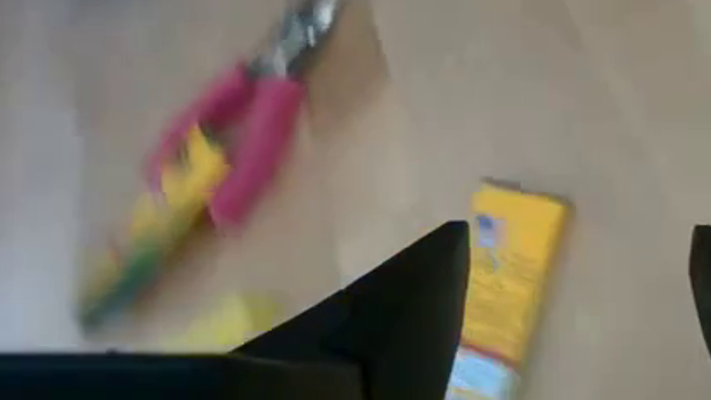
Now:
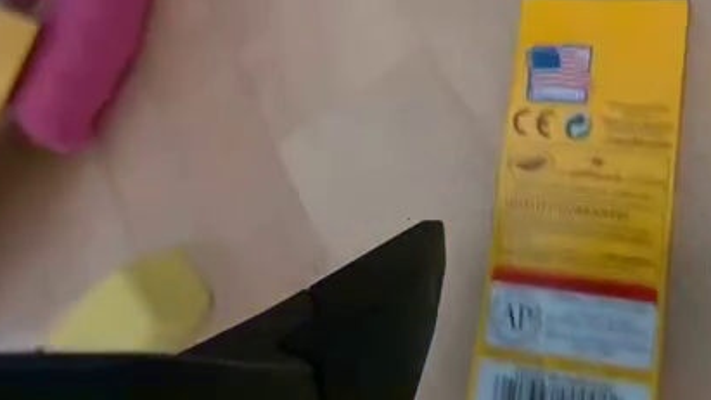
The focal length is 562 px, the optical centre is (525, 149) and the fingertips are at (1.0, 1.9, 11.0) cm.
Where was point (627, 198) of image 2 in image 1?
[511, 308]
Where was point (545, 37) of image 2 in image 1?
[486, 210]
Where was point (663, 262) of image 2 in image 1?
[524, 346]
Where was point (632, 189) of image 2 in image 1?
[514, 303]
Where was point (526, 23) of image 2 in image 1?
[478, 201]
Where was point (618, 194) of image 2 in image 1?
[507, 305]
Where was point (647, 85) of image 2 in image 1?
[532, 247]
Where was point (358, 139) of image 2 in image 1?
[380, 246]
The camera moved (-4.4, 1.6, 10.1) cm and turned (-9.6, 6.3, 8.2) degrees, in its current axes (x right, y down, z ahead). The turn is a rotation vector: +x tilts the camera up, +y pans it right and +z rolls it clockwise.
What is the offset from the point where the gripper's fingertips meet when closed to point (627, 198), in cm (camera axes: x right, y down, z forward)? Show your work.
Match in image 1: (511, 308)
Lens distortion: small
Without the rotation = (511, 308) rotated by (9.6, -6.3, -8.2) degrees = (466, 216)
Disparity in x = 466 - 627 = -161 px
Pixels from centre = 466 - 525 = -59 px
Depth = (focal length · move right - pixels from centre · move ahead) / disparity = (562 · (-4.4) - (-59) · 10.1) / (-161) = (-2472.8 - (-595.9)) / (-161) = -1876.9 / (-161) = 11.7 cm
Right of the camera = (x - centre x) · depth / focal length = (627 - 525) · 11.7 / 562 = 2.1 cm
Down from the camera = (y - centre y) · depth / focal length = (198 - 149) · 11.7 / 562 = 1.0 cm
Offset = (right, down, depth) - fingertips = (2.1, 1.0, 11.7) - (1.0, 1.9, 11.0) = (1.1, -0.9, 0.7) cm
Is that point where the fingertips would close? maybe
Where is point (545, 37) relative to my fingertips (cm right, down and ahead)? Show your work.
Match in image 1: (486, 210)
Lens distortion: small
Without the rotation = (486, 210) rotated by (9.6, -6.3, -8.2) degrees = (426, 125)
Disparity in x = 426 - 545 = -119 px
Pixels from centre = 426 - 525 = -99 px
Depth = (focal length · move right - pixels from centre · move ahead) / disparity = (562 · (-4.4) - (-99) · 10.1) / (-119) = (-2472.8 - (-999.9)) / (-119) = -1472.9 / (-119) = 12.4 cm
Right of the camera = (x - centre x) · depth / focal length = (545 - 525) · 12.4 / 562 = 0.4 cm
Down from the camera = (y - centre y) · depth / focal length = (37 - 149) · 12.4 / 562 = -2.5 cm
Offset = (right, down, depth) - fingertips = (0.4, -2.5, 12.4) - (1.0, 1.9, 11.0) = (-0.6, -4.4, 1.4) cm
Is that point where the fingertips would close? no
